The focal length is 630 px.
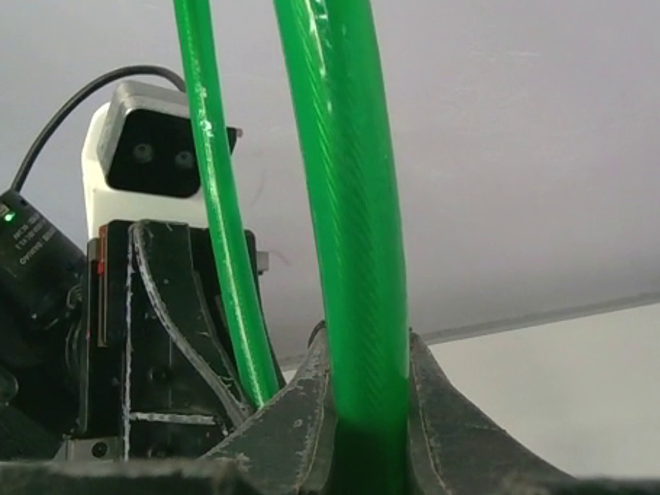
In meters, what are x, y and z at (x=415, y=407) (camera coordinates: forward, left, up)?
(0.094, -0.013, -0.024)

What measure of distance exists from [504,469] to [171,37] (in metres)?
0.578

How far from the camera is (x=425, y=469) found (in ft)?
0.232

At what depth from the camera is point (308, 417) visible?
3.64 inches

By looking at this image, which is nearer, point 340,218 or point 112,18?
point 340,218

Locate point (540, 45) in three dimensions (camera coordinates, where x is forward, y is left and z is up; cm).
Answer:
(63.9, -21.8, 20.9)

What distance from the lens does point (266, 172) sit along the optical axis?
0.676 metres

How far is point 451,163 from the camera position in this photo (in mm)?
704

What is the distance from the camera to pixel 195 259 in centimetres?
25.4

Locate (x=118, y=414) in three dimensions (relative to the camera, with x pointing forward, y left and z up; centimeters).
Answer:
(24.8, 8.2, -6.5)

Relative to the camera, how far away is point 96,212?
10.46 inches

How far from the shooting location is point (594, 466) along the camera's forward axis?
618 mm

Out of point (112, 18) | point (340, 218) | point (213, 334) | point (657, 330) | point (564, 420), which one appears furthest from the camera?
point (657, 330)

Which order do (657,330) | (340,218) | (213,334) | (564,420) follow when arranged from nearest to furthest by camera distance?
1. (340,218)
2. (213,334)
3. (564,420)
4. (657,330)

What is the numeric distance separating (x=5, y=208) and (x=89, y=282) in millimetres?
78

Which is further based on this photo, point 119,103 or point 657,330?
point 657,330

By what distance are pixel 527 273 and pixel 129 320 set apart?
0.662m

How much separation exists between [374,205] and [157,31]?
0.556 m

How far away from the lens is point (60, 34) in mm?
567

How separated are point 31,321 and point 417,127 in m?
0.467

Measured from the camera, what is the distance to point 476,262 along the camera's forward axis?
79.0cm

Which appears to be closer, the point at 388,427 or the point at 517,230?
the point at 388,427

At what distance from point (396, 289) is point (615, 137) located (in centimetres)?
72.3
